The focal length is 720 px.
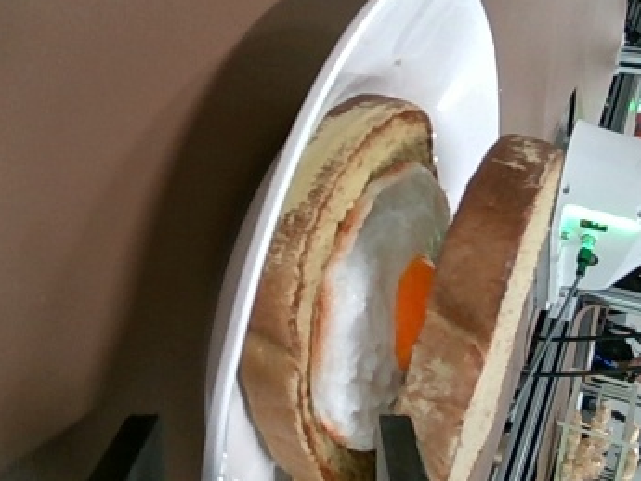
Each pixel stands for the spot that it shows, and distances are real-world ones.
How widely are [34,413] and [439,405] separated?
0.327 ft

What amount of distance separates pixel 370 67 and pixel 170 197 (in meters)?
0.077

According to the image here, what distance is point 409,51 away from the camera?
0.222m

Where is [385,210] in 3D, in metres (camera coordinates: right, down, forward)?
(0.019, -0.009, 0.215)

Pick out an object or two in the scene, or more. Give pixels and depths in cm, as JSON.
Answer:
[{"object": "fried egg", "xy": [387, 307], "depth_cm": 21.3}]

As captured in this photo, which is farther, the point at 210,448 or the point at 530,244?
the point at 530,244

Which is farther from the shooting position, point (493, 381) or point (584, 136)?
point (584, 136)

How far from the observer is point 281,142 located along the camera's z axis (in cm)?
20.5

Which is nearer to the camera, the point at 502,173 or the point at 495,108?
the point at 502,173

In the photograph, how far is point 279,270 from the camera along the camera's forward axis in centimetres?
17.9

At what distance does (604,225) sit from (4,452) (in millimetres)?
703

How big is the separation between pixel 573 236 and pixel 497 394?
1.729 feet

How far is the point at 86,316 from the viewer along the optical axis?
14.6cm

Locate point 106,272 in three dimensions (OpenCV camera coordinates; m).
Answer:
(-0.044, 0.006, 0.149)

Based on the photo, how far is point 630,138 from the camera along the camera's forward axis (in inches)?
30.08

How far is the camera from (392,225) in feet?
0.715

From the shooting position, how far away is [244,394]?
20.2 cm

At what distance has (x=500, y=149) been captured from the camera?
8.10 inches
